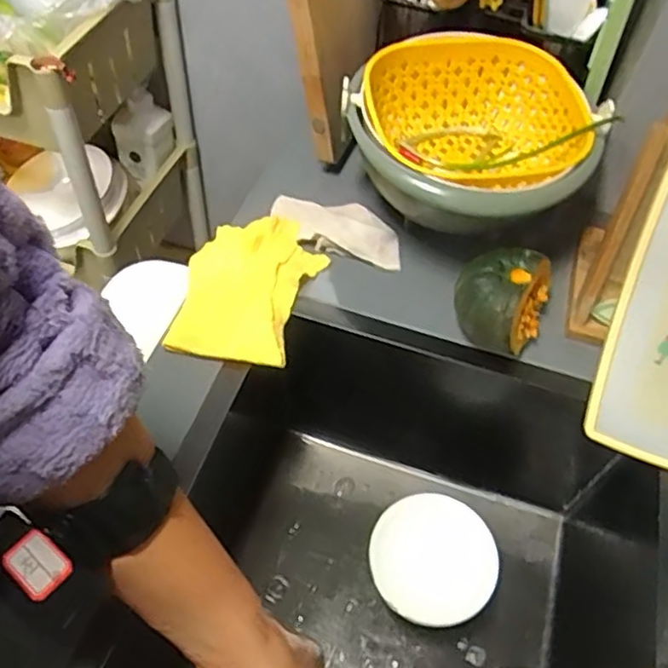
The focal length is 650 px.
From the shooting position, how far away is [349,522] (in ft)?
2.397

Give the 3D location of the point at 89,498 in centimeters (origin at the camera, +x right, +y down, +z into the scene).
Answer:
(-13.0, 8.7, 34.4)

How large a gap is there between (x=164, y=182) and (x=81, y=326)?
0.973 meters

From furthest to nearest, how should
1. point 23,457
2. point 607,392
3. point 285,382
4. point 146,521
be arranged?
1. point 285,382
2. point 607,392
3. point 146,521
4. point 23,457

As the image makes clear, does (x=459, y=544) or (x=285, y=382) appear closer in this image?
(x=459, y=544)

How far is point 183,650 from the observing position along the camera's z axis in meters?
0.386

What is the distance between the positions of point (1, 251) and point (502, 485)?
1.956 feet

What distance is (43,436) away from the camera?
1.001ft

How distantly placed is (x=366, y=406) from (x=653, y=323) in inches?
13.05

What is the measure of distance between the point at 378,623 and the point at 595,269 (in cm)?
41.7

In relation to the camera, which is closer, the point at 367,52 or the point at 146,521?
the point at 146,521

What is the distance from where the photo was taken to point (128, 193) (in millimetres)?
1192

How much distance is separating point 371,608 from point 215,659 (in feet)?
1.076

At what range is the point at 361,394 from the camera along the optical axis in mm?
742

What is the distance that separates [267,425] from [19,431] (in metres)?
0.486

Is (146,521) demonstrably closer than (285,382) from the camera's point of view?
Yes

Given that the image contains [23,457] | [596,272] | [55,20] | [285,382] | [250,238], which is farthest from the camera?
[55,20]

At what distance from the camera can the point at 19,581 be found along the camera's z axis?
31.2cm

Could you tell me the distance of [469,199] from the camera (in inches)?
22.28

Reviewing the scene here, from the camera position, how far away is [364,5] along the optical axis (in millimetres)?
691

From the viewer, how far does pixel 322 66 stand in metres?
0.654

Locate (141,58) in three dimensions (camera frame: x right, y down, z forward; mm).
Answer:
(-310, -444, 1044)

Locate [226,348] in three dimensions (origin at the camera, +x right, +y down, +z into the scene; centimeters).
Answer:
(-10.0, 1.3, 59.8)
